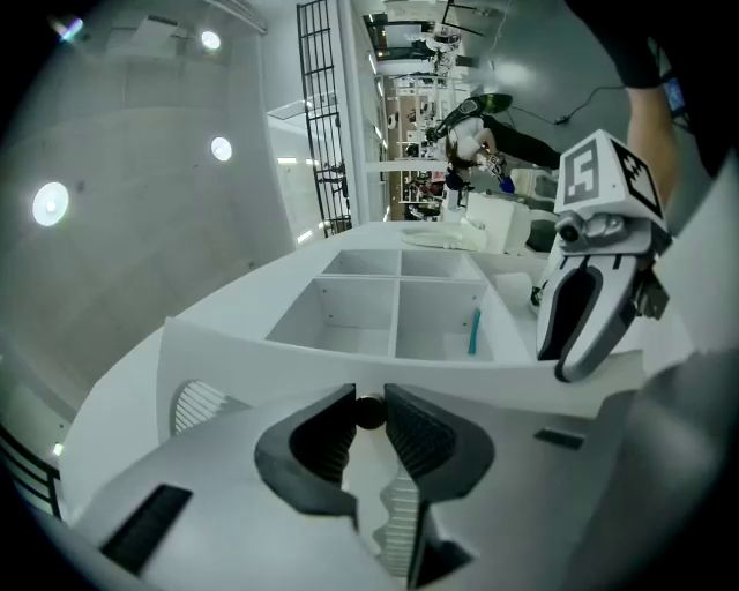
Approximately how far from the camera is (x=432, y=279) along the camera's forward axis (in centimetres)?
56.9

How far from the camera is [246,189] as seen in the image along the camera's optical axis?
382.3 cm

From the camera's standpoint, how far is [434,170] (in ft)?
10.19

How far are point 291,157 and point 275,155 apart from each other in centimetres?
47.8

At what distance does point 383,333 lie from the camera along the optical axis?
0.71 m

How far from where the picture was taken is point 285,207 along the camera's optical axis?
476.7 centimetres

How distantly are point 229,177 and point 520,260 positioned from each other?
6006mm

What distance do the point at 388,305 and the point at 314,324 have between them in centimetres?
29.5

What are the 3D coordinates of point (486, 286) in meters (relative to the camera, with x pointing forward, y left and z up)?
(0.529, -0.406, 0.036)

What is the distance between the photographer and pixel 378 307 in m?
0.66

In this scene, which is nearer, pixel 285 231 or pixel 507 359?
pixel 507 359

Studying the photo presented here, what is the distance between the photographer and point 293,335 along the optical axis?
529 mm

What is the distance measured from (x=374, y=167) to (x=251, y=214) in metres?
3.61

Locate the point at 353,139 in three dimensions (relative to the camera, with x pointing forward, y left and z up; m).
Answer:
(3.331, 0.326, 3.796)

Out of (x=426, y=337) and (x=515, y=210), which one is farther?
(x=515, y=210)

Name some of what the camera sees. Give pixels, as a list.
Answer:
- door (230,358)

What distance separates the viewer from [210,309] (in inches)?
39.93

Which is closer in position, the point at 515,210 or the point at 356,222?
the point at 515,210
